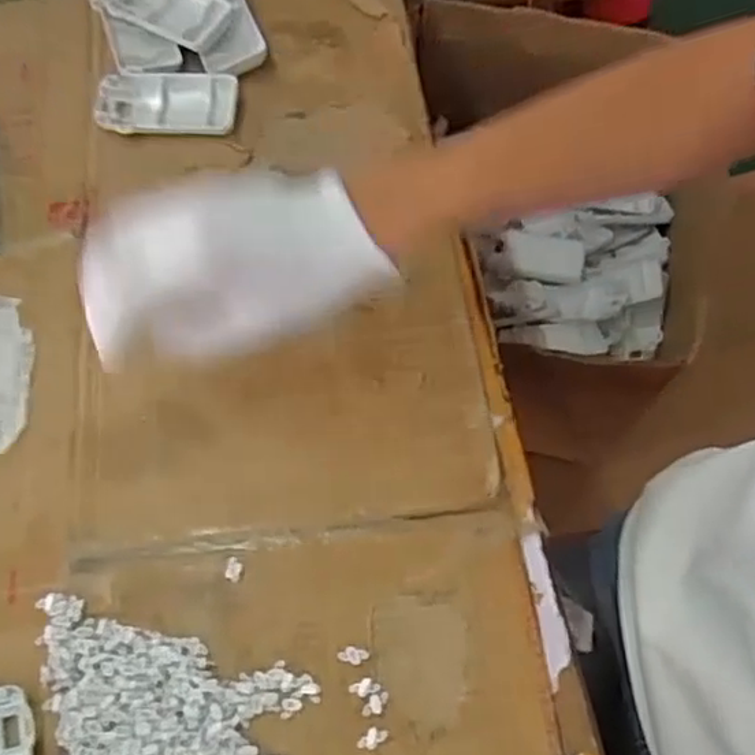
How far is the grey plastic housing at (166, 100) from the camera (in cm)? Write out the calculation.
Edges: (94, 104), (238, 106)
Physical span ≈ 10.2 cm
Span in the image = √((238 − 94)² + (106 − 104)²) = 144 px
Focal length ≈ 810 px
Depth = focal length × physical span ÷ span in the image = 810 × 10.2 ÷ 144 = 57.4 cm
